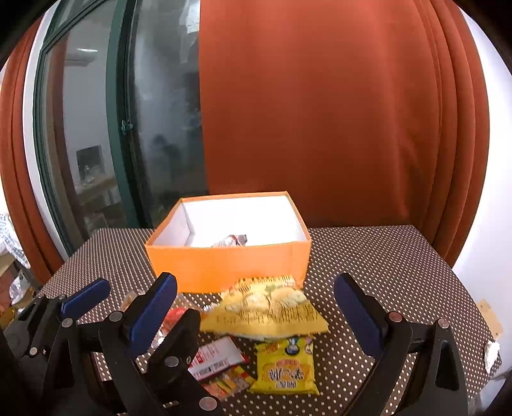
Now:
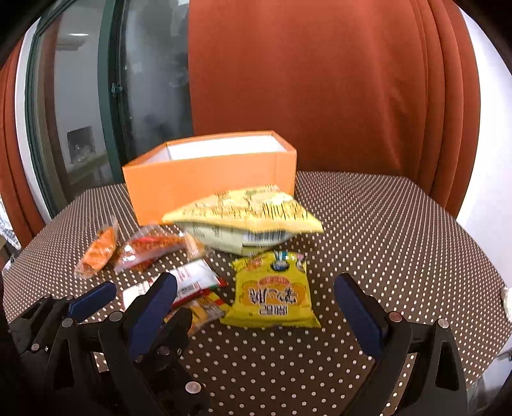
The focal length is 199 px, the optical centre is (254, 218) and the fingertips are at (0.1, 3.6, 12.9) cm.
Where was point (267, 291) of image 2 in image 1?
[282, 370]
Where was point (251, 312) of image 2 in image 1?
[269, 386]
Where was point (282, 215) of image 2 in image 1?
[296, 317]
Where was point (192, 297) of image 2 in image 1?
[222, 371]
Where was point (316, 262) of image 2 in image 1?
[321, 339]
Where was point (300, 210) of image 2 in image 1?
[311, 312]
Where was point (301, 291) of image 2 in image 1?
[307, 370]
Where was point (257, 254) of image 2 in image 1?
[274, 341]
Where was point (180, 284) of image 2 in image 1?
[211, 359]
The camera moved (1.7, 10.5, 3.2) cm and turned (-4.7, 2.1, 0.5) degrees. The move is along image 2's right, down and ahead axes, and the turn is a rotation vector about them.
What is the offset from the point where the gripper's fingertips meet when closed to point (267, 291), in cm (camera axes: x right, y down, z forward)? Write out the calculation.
Same point in image 1: (282, 370)
Lens distortion: too large to triangulate
Depth ≈ 17.6 cm
Right of the camera ≈ 1.2 cm
Down from the camera ≈ 6.8 cm
From the fingertips = (right, down, depth) − fingertips = (1.2, 6.8, 17.6) − (0.1, 3.6, 12.9) = (1.1, 3.2, 4.7) cm
Would the fingertips close on that exact spot? no
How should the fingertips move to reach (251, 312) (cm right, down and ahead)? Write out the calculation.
Same point in image 1: (269, 386)
Lens distortion: too large to triangulate
Depth ≈ 16.0 cm
Right of the camera ≈ -0.3 cm
Down from the camera ≈ 8.3 cm
From the fingertips = (right, down, depth) − fingertips = (-0.3, 8.3, 16.0) − (0.1, 3.6, 12.9) = (-0.4, 4.7, 3.1) cm
Would the fingertips close on that exact spot? no
